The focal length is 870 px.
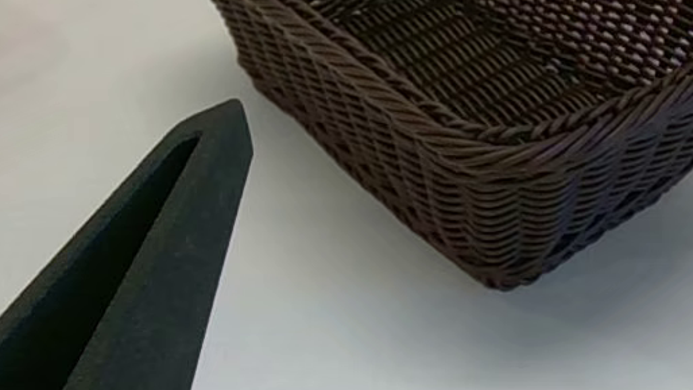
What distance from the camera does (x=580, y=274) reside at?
36.9 cm

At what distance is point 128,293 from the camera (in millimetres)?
94

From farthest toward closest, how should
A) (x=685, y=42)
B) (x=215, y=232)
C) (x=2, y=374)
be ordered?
(x=685, y=42) → (x=215, y=232) → (x=2, y=374)

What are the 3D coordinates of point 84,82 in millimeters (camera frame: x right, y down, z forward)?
(-149, -66, 541)

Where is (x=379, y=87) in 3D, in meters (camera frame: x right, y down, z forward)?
(0.014, -0.041, 0.332)

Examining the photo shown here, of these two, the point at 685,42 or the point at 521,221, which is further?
the point at 685,42

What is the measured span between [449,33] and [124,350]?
457mm

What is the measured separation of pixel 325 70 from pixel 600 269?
5.72 inches

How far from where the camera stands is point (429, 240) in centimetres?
38.9

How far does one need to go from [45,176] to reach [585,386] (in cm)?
29.6

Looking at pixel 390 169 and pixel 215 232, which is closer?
pixel 215 232

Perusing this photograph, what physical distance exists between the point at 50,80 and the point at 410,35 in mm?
213

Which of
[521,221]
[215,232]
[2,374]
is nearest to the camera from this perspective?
[2,374]

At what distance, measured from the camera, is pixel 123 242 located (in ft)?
0.339

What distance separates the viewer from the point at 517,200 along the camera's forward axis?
0.316 m

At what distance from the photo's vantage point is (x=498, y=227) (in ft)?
1.088

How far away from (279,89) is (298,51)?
0.295ft

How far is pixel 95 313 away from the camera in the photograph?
0.324ft

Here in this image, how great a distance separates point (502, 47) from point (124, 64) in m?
0.228

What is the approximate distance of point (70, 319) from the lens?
9.7 centimetres

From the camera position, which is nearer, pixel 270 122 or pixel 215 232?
pixel 215 232

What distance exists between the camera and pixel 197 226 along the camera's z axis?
0.110 m

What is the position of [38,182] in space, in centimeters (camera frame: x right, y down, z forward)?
(-15.1, -0.7, 47.1)
